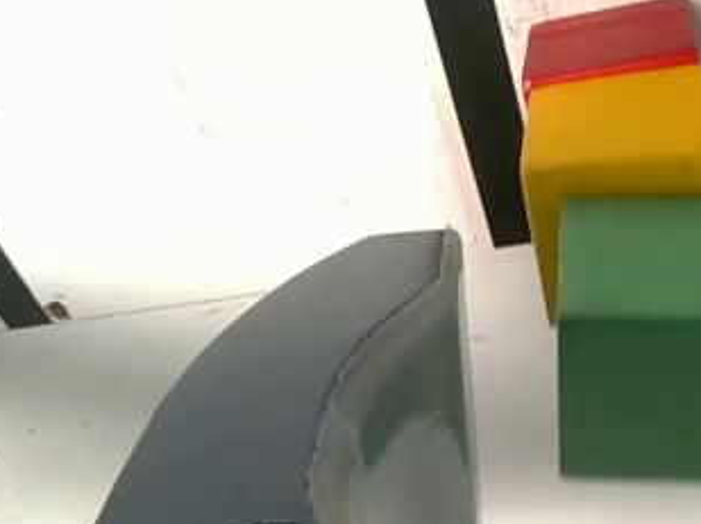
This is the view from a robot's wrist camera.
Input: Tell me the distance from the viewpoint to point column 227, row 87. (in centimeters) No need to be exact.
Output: 27 cm.
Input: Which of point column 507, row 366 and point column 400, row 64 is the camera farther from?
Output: Point column 507, row 366.
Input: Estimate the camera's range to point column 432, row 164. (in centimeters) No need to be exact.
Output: 27 cm.
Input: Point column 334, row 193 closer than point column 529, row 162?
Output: No.
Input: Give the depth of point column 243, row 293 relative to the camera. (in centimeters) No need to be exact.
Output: 31 cm.
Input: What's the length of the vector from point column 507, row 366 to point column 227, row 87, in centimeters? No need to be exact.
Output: 13 cm.
